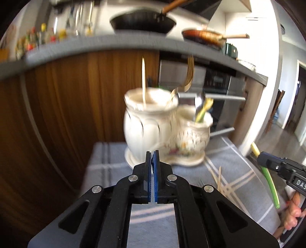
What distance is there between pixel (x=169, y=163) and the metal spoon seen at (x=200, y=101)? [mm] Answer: 149 mm.
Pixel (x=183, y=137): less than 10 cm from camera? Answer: No.
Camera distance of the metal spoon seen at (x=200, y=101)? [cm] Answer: 23.5 cm.
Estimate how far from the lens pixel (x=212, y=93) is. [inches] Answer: 18.7 in.
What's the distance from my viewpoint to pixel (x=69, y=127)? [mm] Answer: 332 mm.
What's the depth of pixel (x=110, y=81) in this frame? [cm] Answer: 31.4 cm.
